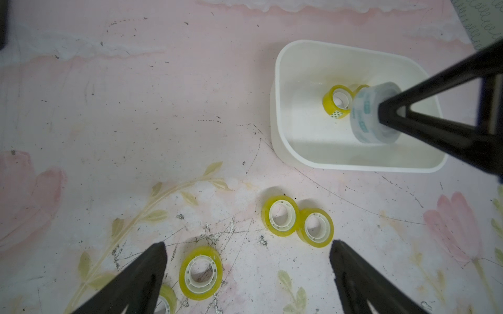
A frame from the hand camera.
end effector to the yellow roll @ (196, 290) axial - 0.048 meters
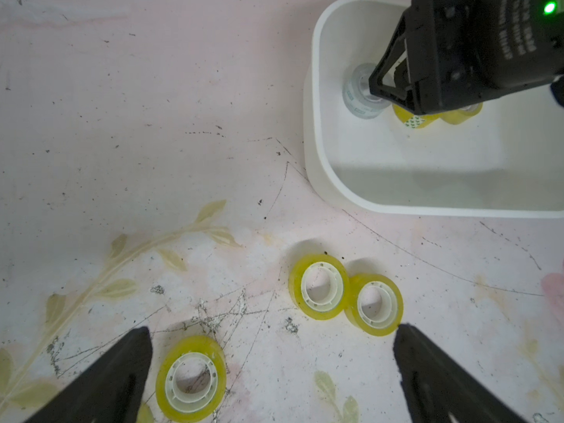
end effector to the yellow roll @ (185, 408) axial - 0.037 meters
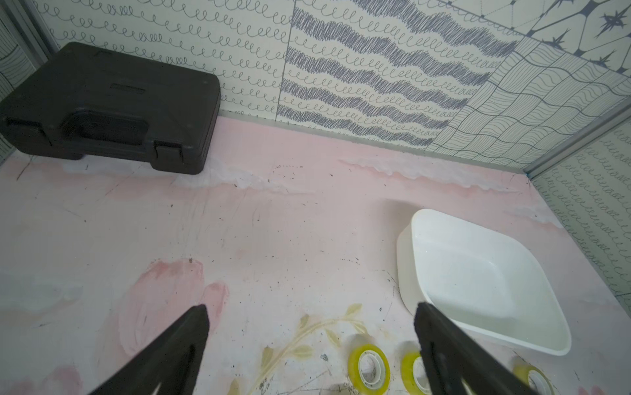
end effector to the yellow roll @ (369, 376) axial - 0.088 meters
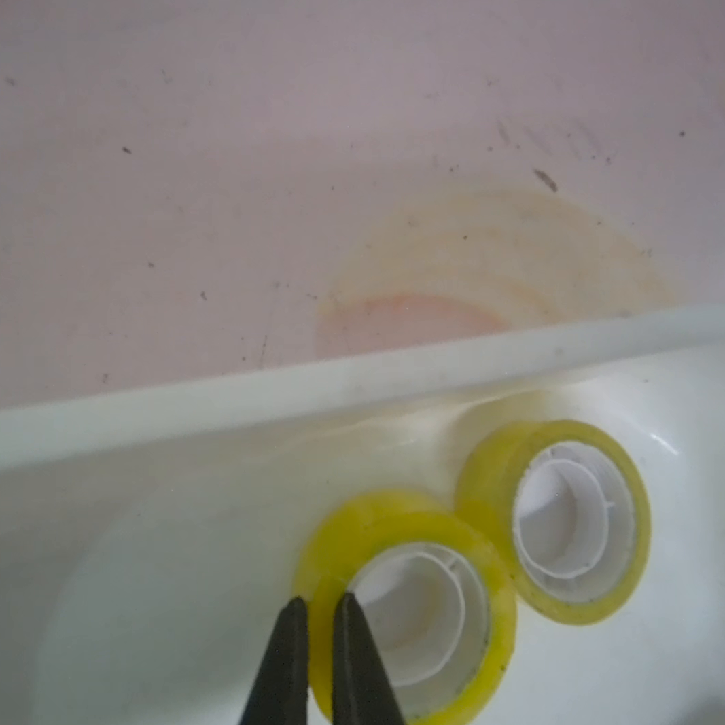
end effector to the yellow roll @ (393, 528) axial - 0.014 meters
